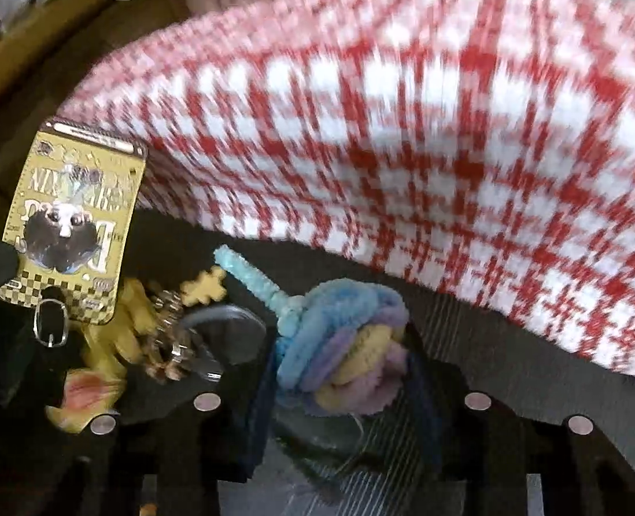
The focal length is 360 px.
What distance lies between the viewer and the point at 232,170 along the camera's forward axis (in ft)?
0.649

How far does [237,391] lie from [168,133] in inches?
6.51

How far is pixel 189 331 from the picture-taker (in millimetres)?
214

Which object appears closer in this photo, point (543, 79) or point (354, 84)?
point (543, 79)

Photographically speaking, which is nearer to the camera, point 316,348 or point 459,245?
point 316,348

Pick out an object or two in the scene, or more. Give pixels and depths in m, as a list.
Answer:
- red-and-white checked cloth [485, 196]: 0.136 m

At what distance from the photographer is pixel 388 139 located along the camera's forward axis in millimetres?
133

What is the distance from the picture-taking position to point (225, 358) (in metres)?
0.203

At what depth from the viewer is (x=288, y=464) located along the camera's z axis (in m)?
0.159

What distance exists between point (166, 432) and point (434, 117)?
123mm

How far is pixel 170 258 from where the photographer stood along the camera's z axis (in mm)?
263

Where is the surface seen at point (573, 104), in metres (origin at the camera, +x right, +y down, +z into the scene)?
(0.079, -0.047, 0.082)

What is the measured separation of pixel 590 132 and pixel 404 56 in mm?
68

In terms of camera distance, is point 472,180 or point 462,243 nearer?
point 472,180

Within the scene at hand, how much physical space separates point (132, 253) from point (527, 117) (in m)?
0.302

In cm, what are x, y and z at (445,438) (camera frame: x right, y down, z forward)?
(2.7, 3.9, 6.6)

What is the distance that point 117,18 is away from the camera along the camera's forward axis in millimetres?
348

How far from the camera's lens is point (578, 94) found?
3.11 inches
